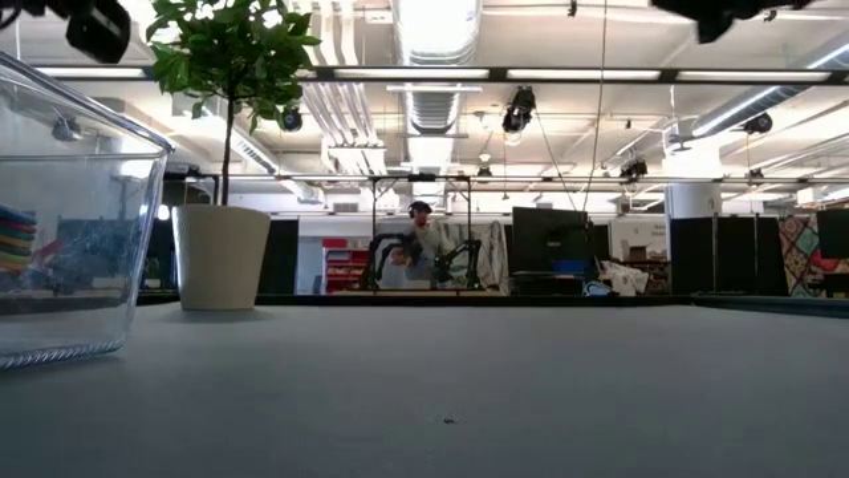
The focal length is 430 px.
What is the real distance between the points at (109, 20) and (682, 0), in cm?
60.0
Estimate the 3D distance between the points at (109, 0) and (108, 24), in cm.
2.5
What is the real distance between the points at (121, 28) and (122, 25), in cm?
0.3
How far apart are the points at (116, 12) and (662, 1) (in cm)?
57.4
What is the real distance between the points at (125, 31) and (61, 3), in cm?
8.3
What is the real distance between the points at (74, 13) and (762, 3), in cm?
64.3
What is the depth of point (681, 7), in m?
0.451
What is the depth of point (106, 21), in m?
0.437
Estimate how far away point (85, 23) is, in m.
0.425
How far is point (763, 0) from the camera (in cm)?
41.8
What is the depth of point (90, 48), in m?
0.428
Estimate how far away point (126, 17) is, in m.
0.456
